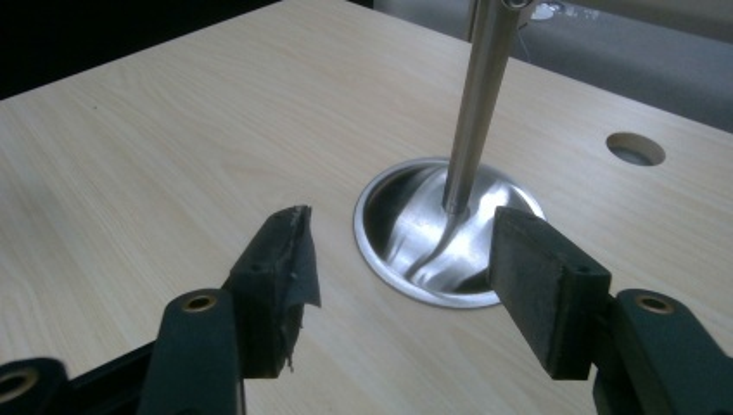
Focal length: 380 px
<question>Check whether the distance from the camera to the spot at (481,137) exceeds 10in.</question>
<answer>No.</answer>
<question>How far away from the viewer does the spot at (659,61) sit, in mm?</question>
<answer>It's roughly 1774mm from the lens.</answer>
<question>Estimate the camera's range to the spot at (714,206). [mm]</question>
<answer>295mm, roughly.</answer>
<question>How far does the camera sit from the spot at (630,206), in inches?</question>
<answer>11.7in, roughly.</answer>
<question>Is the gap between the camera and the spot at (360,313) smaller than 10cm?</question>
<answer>No.</answer>
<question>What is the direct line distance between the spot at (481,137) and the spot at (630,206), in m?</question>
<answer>Roughly 0.168m in a straight line.</answer>
